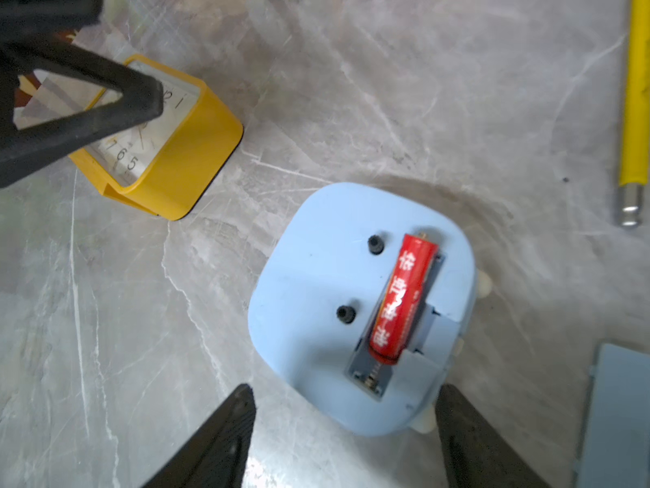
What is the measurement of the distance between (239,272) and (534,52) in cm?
22.9

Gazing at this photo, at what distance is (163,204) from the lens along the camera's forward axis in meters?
0.21

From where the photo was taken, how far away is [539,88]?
151 mm

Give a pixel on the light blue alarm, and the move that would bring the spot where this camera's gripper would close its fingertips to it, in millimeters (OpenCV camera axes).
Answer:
(326, 296), offset (-6, -29, 24)

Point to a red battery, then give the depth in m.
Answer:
(401,300), 0.101 m

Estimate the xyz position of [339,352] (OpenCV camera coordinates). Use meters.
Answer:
(0.006, 0.040, 0.109)

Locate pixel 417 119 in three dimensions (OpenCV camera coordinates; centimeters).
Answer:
(6.2, -7.6, 17.6)

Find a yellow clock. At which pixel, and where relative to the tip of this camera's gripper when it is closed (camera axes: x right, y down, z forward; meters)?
(175, 169), offset (-0.116, -0.101, 0.113)

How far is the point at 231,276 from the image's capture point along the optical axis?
7.62 inches

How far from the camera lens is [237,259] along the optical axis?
196 millimetres

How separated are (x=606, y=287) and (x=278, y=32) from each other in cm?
31.1

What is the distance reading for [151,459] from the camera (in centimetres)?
17.2

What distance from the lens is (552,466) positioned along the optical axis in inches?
4.00

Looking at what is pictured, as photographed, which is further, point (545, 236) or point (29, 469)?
point (29, 469)

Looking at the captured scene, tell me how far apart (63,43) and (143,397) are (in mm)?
185

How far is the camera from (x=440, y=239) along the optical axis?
0.356 feet

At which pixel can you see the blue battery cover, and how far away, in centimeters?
[621,417], 9.6 centimeters

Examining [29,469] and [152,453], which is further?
[29,469]

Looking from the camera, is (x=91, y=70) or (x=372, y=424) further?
(x=91, y=70)

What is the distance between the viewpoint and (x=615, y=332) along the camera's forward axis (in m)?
0.11

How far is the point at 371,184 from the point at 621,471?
0.524 feet
